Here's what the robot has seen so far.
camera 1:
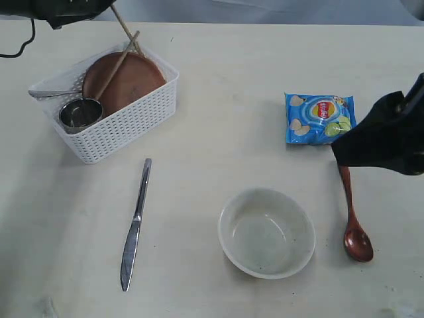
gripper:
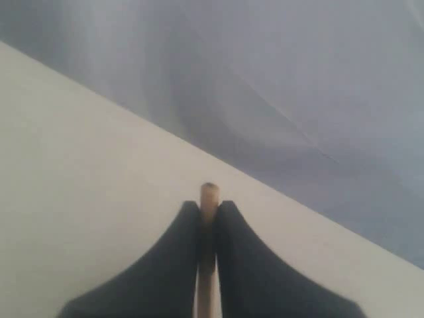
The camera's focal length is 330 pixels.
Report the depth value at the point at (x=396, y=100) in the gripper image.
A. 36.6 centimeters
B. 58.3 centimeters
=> B. 58.3 centimeters
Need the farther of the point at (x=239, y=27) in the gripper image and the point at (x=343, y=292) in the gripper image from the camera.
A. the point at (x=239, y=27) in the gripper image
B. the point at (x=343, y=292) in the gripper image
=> A. the point at (x=239, y=27) in the gripper image
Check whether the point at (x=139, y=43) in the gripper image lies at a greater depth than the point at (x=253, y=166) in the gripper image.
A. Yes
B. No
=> B. No
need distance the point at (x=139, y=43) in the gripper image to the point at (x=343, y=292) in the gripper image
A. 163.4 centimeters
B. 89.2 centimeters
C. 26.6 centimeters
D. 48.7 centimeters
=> D. 48.7 centimeters
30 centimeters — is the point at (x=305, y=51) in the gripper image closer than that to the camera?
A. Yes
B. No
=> B. No
